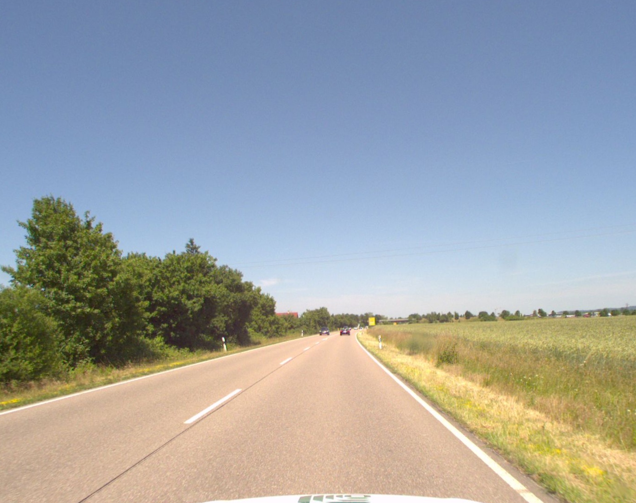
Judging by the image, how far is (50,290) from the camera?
18.8 meters

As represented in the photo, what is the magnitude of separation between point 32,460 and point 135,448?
3.73ft

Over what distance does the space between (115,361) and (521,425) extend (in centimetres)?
1976

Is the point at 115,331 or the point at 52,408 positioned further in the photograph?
the point at 115,331

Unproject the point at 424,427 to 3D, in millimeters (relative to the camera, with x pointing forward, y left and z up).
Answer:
(6383, -1614, -2603)

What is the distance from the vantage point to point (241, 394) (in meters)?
10.2

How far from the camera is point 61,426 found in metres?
7.07

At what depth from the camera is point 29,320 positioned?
15.5m

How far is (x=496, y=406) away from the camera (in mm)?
8161

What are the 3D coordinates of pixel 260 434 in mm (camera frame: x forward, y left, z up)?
(6210, 834, -2621)

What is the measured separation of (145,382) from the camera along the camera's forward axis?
516 inches

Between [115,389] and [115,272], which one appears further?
[115,272]

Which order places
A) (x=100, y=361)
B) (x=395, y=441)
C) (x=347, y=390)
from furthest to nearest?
(x=100, y=361), (x=347, y=390), (x=395, y=441)

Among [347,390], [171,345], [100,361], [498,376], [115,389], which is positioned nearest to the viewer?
[347,390]

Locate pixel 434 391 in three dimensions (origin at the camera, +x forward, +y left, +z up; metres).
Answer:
(9.64, -2.63, -3.09)

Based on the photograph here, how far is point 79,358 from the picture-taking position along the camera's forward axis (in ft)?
64.7

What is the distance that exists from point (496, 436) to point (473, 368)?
392 inches

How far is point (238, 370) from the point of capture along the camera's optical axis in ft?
53.9

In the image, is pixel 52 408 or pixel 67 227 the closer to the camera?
pixel 52 408

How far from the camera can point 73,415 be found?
26.3ft

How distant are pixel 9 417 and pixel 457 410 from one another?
8071 mm

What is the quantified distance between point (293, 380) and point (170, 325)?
2040 centimetres

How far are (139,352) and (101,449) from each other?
20.4 metres
